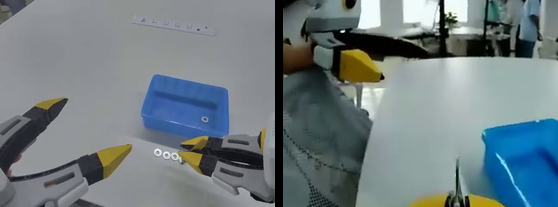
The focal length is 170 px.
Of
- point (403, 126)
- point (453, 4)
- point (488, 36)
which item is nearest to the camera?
point (403, 126)

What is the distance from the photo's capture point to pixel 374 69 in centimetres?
14.4

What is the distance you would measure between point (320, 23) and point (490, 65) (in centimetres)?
58.7

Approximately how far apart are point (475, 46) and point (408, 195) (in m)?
2.65

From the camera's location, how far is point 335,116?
0.25 m

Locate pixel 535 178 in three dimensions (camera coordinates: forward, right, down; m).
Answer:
(0.163, 0.138, 0.094)

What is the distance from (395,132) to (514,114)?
23.1 centimetres

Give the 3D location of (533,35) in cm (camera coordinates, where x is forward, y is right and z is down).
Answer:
(161.8, 130.7, -84.7)

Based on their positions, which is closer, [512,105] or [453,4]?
[512,105]

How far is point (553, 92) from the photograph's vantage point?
37.3 centimetres

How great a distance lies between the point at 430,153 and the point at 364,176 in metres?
0.10

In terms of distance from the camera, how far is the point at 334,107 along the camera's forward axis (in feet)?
0.83

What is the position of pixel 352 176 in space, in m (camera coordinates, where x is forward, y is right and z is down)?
(0.235, -0.110, 0.108)

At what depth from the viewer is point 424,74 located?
0.55m

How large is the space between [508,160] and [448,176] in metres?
0.08

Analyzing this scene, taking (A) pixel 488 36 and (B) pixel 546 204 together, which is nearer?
(B) pixel 546 204

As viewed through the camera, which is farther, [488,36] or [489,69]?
[488,36]

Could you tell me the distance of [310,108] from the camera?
0.22 metres

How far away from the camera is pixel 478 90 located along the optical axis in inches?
16.23

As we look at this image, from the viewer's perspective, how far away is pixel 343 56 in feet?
0.49

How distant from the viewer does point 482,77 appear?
0.50m

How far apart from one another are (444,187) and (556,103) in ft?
1.14

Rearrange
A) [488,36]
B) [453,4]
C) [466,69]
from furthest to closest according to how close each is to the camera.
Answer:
1. [453,4]
2. [488,36]
3. [466,69]
